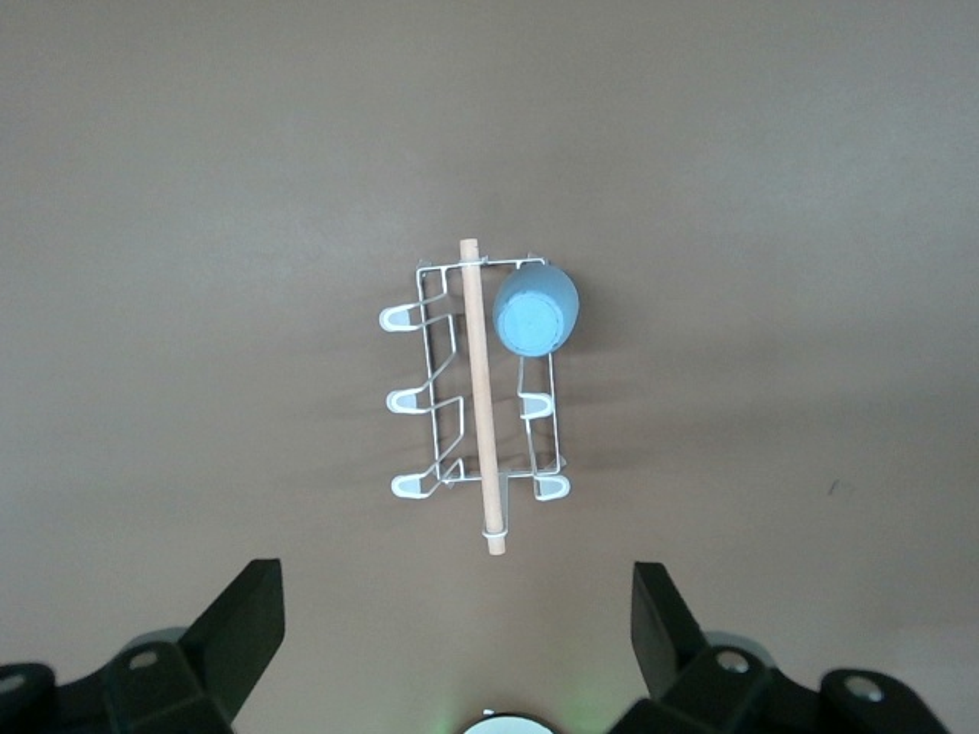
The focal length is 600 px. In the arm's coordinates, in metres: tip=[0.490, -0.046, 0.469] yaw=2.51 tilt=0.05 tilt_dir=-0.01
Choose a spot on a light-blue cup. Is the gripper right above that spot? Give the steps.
Light-blue cup: pixel (536, 309)
Spot straight below the gripper: (502, 380)
Offset right in the picture ≈ 0.033 m
Offset up in the picture ≈ 0.076 m
Picture right, in the arm's axes = (cos(yaw), sin(yaw)) = (cos(2.51), sin(2.51)) = (-0.807, 0.590)
Picture up, in the arm's axes = (-sin(yaw), cos(yaw)) = (-0.590, -0.807)
Move = offset right × picture right + offset up × picture up = 0.033 × (-0.807, 0.590) + 0.076 × (-0.590, -0.807) = (-0.071, -0.042) m
Target = tip + move = (0.490, -0.046) + (-0.071, -0.042) = (0.419, -0.088) m
Length of the move = √((-0.071)² + (-0.042)²) = 0.082 m
Lined up (within 0.02 m)? 0.082 ≥ 0.02, so no
